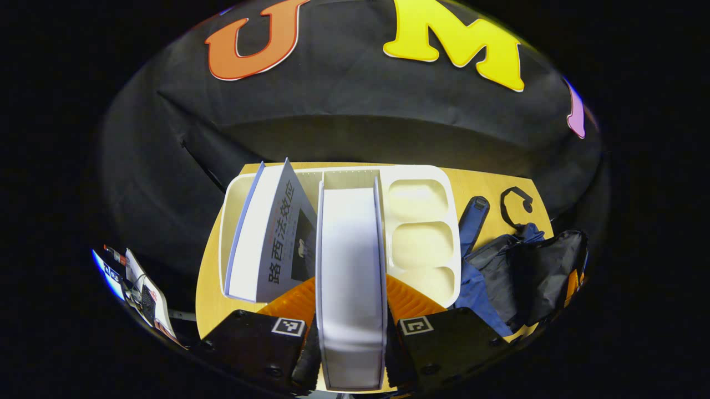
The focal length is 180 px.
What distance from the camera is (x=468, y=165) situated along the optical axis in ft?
1.49

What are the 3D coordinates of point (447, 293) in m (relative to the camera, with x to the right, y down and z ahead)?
(0.125, 0.138, 0.178)

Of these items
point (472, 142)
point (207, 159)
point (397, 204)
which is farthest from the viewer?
point (207, 159)

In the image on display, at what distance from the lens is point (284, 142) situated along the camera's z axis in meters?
0.43

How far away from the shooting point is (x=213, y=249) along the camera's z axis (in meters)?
0.34

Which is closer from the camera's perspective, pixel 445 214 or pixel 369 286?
pixel 369 286

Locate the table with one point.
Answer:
(208,288)

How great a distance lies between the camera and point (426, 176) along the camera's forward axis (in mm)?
230

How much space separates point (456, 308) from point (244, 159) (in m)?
0.67

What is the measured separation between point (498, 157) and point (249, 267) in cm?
63.5

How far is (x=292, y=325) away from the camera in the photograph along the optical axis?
0.199ft

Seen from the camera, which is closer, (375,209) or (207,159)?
(375,209)

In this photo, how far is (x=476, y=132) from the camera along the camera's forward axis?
33.3 cm

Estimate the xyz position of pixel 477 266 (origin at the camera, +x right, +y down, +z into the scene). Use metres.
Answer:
(0.256, 0.152, 0.272)

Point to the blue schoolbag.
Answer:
(521, 271)

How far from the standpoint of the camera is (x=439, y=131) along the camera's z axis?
35.8cm

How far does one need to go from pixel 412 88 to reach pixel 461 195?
33.8cm

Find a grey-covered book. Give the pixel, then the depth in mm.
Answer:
[277,238], 140 mm

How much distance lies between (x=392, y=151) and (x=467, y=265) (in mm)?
359

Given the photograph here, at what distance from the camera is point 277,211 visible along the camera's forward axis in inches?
5.74

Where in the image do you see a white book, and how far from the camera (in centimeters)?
(350,288), 10.0 centimeters

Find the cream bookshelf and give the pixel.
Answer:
(450,233)
